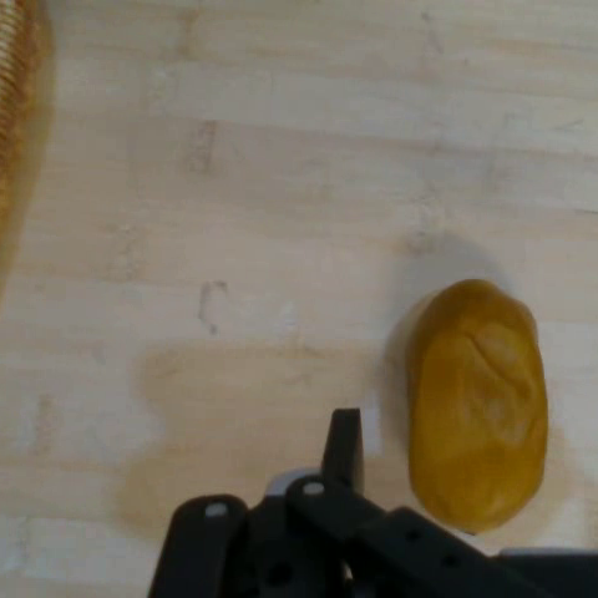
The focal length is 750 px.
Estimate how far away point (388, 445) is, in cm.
31.8
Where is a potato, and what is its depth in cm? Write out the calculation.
Position in the image: (476, 403)
Edges: (475, 279), (479, 532)
Span in pixels = sqrt((479 - 475)^2 + (532 - 279)^2) = 253 px
Actual span ≈ 9.4 cm
Depth = focal length * actual span / span in pixels = 750 * 9.4 / 253 = 27.9 cm
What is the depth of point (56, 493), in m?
0.308
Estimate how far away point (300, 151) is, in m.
0.332
